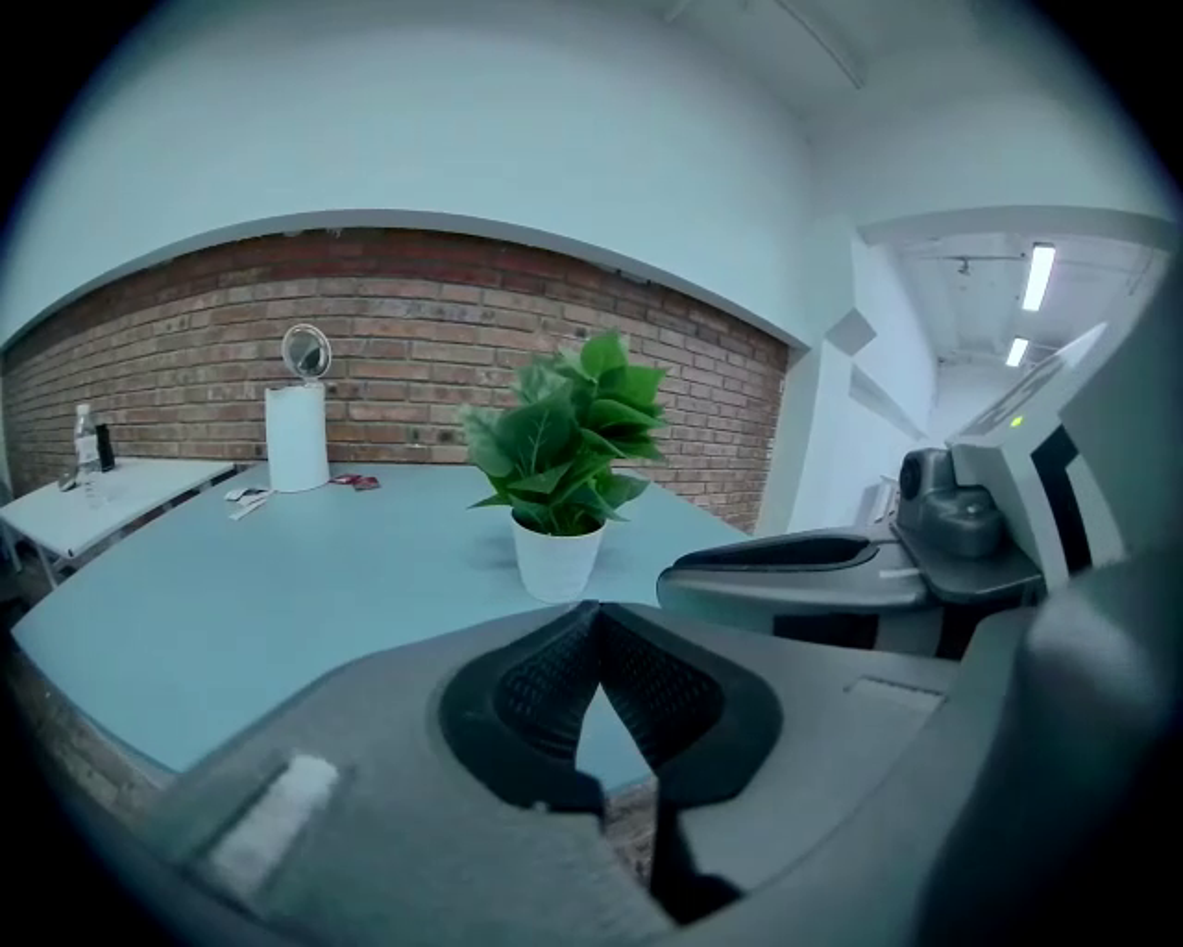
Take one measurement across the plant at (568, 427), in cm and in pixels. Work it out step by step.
Physical size ≈ 18.1 cm
Opposite edges: (557, 354), (585, 533)
Size in pixels = √((585 − 557)² + (533 − 354)²) = 181 px
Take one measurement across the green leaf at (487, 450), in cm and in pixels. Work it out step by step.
Physical size ≈ 6.2 cm
Opposite edges: (474, 407), (495, 476)
Size in pixels = √((495 − 474)² + (476 − 407)²) = 72 px
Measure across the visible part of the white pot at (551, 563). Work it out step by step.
Physical size ≈ 7.8 cm
Opposite edges: (518, 558), (591, 565)
Size in pixels = √((591 − 518)² + (565 − 558)²) = 73 px
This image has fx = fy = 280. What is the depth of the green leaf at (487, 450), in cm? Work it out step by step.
Depth = focal length × physical size ÷ size in pixels = 280 × 6.2 ÷ 72 = 24.1 cm
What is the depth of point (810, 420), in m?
1.114
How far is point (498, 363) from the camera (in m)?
0.744
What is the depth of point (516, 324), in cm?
73.3
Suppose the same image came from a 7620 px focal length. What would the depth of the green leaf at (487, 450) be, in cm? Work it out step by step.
Depth = focal length × physical size ÷ size in pixels = 7620 × 6.2 ÷ 72 = 656.2 cm
